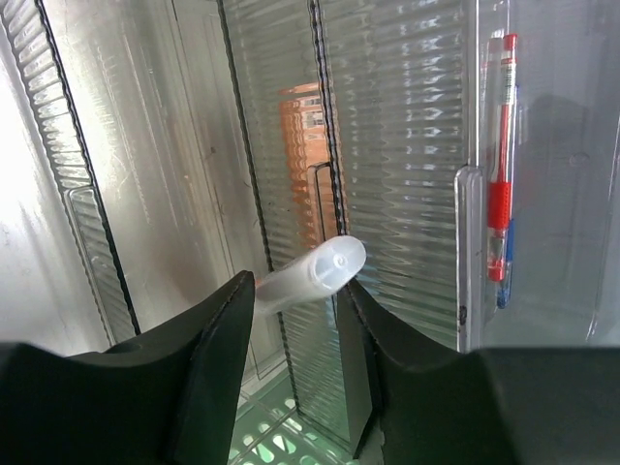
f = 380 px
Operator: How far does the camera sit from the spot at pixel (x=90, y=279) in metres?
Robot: 0.183 m, roughly.
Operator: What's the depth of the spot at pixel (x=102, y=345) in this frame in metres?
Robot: Maybe 0.192 m.
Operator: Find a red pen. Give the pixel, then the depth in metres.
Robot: (x=496, y=199), 0.232 m
